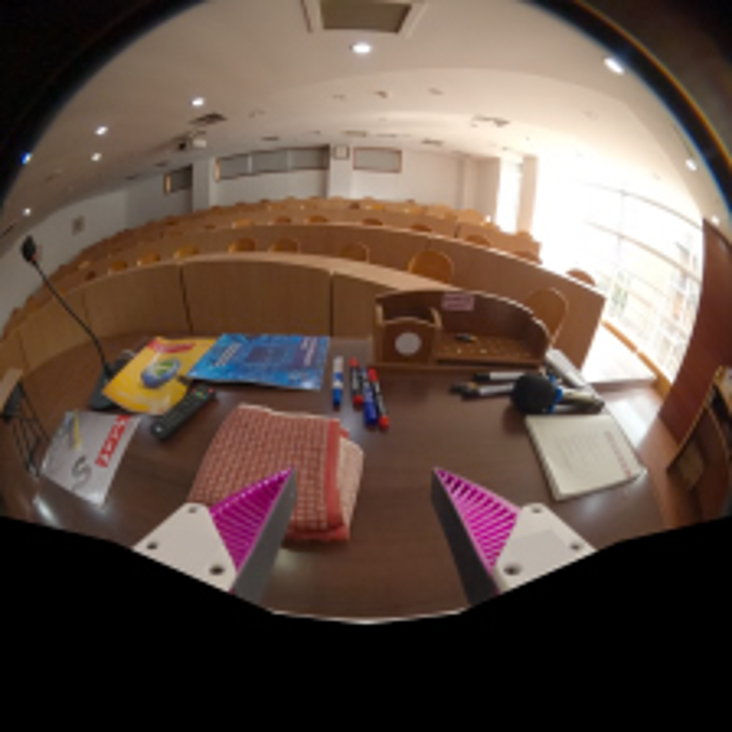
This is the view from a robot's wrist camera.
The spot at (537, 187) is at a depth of 3.84 m.
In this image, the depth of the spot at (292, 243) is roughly 2.64 m.
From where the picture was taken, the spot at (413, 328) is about 0.54 m away.
